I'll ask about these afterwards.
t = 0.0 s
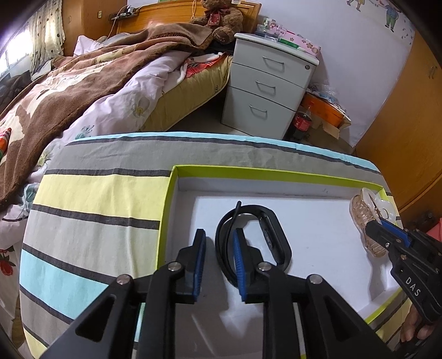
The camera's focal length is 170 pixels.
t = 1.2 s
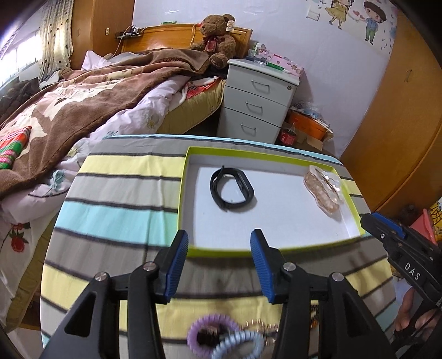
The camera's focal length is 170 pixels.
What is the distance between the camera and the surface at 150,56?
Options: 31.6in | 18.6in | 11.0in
31.6in
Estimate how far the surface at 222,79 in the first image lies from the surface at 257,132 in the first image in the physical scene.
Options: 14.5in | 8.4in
14.5in
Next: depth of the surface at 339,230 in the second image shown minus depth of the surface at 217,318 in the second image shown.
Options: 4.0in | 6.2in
4.0in
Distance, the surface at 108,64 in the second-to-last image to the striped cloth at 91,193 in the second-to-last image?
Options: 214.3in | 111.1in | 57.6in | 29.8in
29.8in
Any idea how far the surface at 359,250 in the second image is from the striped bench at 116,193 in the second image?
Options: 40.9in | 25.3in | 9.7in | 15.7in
15.7in
